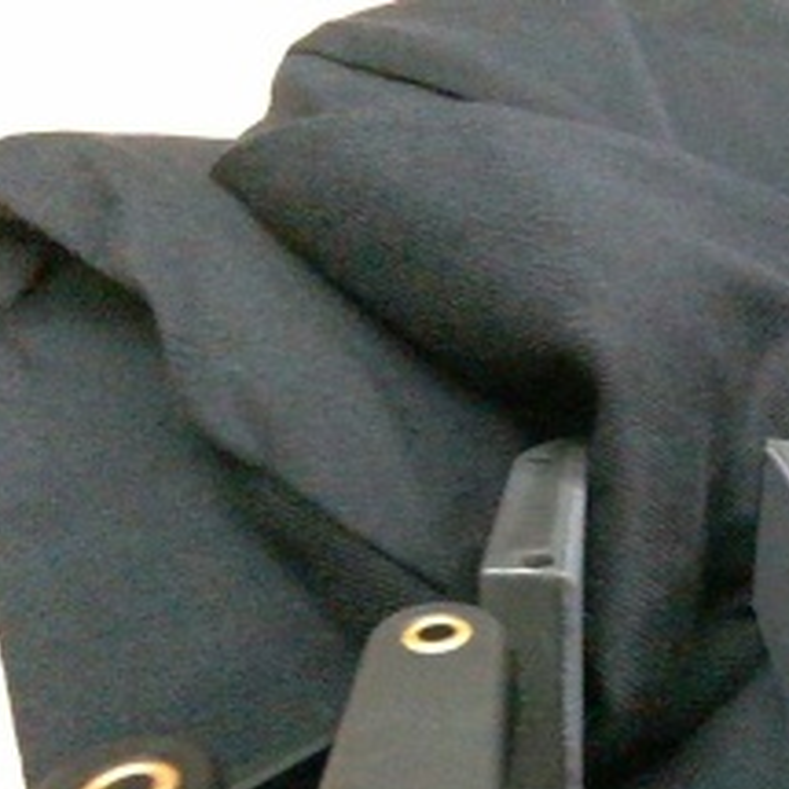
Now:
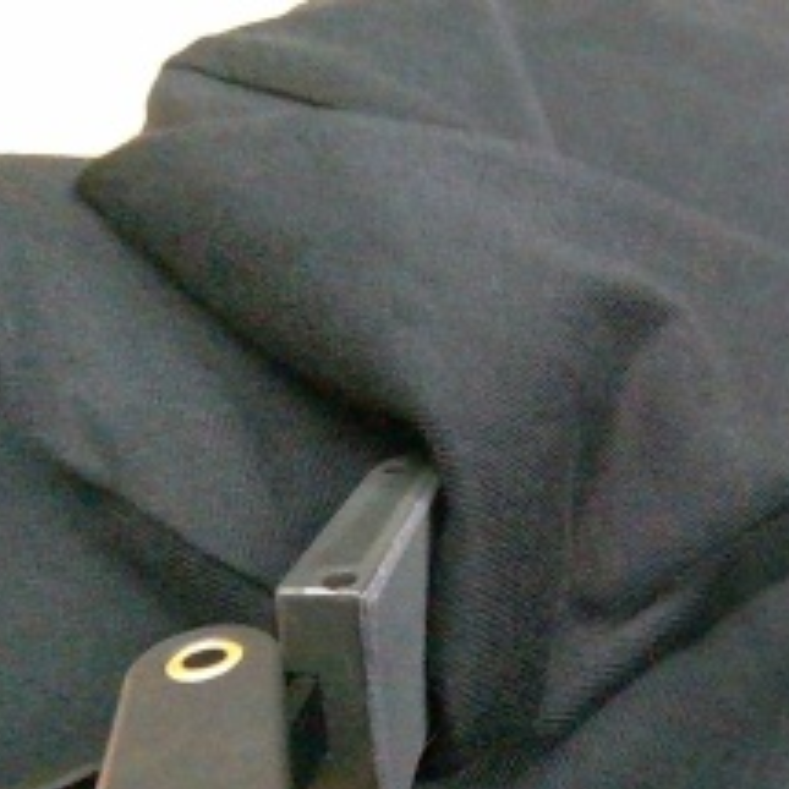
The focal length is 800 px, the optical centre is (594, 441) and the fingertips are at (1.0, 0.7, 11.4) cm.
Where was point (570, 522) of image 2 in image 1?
[701, 516]
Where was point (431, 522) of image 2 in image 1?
[587, 510]
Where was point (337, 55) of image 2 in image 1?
[464, 43]
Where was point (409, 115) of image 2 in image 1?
[538, 107]
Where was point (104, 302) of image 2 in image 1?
[257, 284]
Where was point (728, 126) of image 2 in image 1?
out of view
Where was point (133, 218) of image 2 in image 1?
[277, 202]
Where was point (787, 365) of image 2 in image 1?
out of view
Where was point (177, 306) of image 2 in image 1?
[323, 291]
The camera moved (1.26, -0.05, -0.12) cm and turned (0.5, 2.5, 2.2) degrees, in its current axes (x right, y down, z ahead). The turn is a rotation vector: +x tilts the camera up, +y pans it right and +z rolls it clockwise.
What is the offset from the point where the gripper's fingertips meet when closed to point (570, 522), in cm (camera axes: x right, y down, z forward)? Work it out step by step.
Same point in image 1: (701, 516)
Lens distortion: small
Without the rotation = (701, 516) rotated by (-0.5, -2.5, -2.2) degrees = (669, 519)
Disparity in x = 669 - 570 = 99 px
Pixels from centre = 669 - 594 = 75 px
Depth = (focal length * move right - pixels from centre * move ahead) / disparity = (800 * 1.26 - 75 * (-0.12)) / 99 = (1008 - (-9)) / 99 = 1017 / 99 = 10.3 cm
Right of the camera = (x - centre x) * depth / focal length = (570 - 594) * 10.3 / 800 = -0.3 cm
Down from the camera = (y - centre y) * depth / focal length = (522 - 441) * 10.3 / 800 = 1.0 cm
From the fingertips = (right, down, depth) - fingertips = (-0.3, 1.0, 10.3) - (1.0, 0.7, 11.4) = (-1.3, 0.3, -1.1) cm
Would the fingertips close on that exact spot? yes
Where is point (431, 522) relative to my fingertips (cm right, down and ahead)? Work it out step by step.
Same point in image 1: (587, 510)
Lens distortion: small
Without the rotation = (587, 510) rotated by (-0.5, -2.5, -2.2) degrees = (555, 518)
Disparity in x = 555 - 431 = 124 px
Pixels from centre = 555 - 594 = -39 px
Depth = (focal length * move right - pixels from centre * move ahead) / disparity = (800 * 1.26 - (-39) * (-0.12)) / 124 = (1008 - 4.68) / 124 = 1003.32 / 124 = 8.1 cm
Right of the camera = (x - centre x) * depth / focal length = (431 - 594) * 8.1 / 800 = -1.7 cm
Down from the camera = (y - centre y) * depth / focal length = (522 - 441) * 8.1 / 800 = 0.8 cm
From the fingertips = (right, down, depth) - fingertips = (-1.7, 0.8, 8.1) - (1.0, 0.7, 11.4) = (-2.7, 0.1, -3.3) cm
Would the fingertips close on that exact spot? maybe
